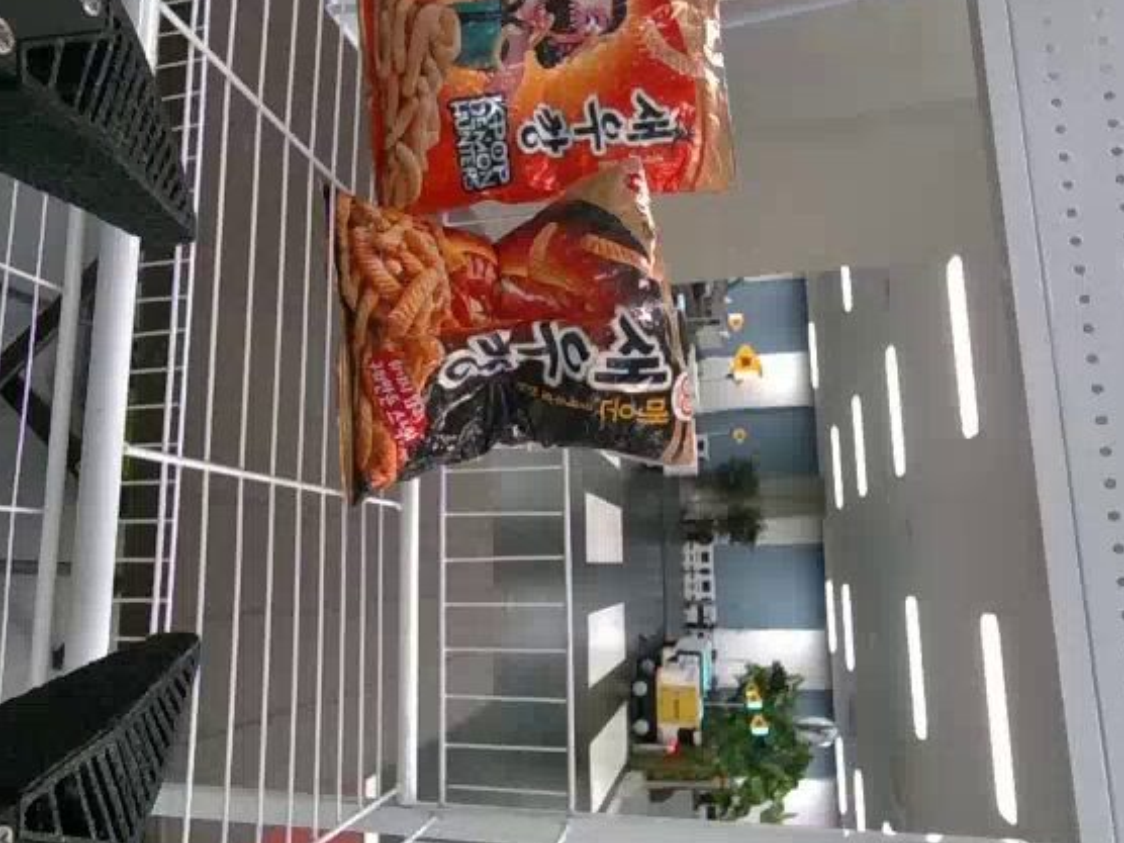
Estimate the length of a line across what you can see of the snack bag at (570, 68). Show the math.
Real span ~ 19.9 cm
Edges: (369, 85), (720, 57)
Apparent span = sqrt((720 - 369)**2 + (85 - 57)**2) = 352 px
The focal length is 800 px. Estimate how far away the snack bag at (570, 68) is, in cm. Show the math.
Depth = focal length * real span / apparent span = 800 * 19.9 / 352 = 45.2 cm
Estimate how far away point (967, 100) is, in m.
1.38
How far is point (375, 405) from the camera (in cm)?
38.6
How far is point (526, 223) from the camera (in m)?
0.46
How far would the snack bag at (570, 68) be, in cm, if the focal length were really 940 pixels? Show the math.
Depth = focal length * real span / apparent span = 940 * 19.9 / 352 = 53.1 cm
